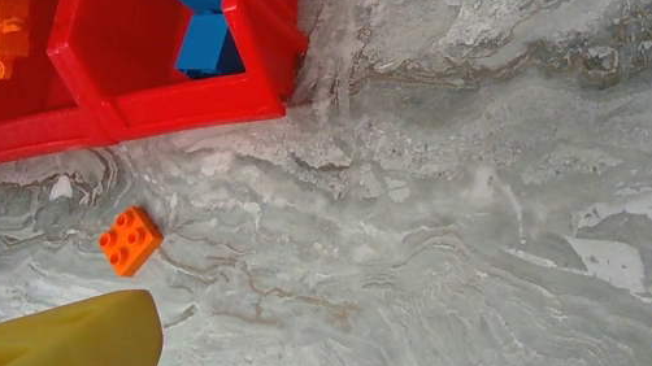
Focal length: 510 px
0.1 meters forward along the gripper axis — would that still leave it short of the red container tray @ 120,21? Return JSON.
Answer: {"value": true}
What lateral correction lines the TCP up with the small orange lego @ 129,243, in m? Return JSON. Use signs: + is right.
Answer: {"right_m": -0.167}
so is the red container tray @ 120,21 left of the tool tip or what
Return JSON.
Answer: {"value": true}
